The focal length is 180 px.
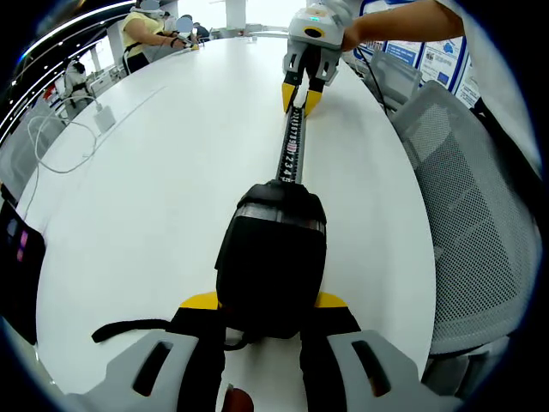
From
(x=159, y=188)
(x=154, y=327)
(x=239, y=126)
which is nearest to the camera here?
(x=154, y=327)

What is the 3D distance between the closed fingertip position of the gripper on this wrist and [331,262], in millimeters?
66

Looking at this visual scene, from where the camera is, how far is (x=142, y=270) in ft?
0.449

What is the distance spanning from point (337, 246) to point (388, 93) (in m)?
1.560

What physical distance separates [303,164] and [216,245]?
0.135 meters

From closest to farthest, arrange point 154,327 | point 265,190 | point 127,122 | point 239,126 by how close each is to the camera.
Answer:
point 265,190
point 154,327
point 239,126
point 127,122

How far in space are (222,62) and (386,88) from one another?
1.302 m

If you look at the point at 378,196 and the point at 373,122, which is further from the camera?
the point at 373,122

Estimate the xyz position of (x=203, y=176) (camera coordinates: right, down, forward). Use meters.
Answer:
(-0.075, -0.037, 0.196)

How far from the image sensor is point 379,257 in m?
0.156

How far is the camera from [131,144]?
231 mm

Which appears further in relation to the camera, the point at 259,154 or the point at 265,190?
the point at 259,154

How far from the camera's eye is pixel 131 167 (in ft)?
0.667

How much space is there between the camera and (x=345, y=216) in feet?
0.583

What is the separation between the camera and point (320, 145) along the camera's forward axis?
23.2 cm

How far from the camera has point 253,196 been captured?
73 millimetres

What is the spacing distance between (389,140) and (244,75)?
1.294 ft

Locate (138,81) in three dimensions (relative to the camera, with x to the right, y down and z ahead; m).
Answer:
(-0.555, -0.535, 0.468)

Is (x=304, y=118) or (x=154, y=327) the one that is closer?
(x=154, y=327)

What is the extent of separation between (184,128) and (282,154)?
0.174 meters

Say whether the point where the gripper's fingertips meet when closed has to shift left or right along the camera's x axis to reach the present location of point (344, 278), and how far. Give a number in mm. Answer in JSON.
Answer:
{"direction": "right", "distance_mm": 64}

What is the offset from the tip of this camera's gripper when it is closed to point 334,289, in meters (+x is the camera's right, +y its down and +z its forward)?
(0.054, 0.013, 0.025)

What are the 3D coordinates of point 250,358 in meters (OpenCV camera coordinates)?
(-0.015, 0.117, 0.105)

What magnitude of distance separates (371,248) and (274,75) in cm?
47.5

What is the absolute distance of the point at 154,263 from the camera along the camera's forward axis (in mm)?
142

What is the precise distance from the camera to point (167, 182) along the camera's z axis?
0.625ft

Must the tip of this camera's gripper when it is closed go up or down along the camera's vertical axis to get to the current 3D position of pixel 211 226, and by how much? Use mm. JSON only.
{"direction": "up", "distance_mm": 42}
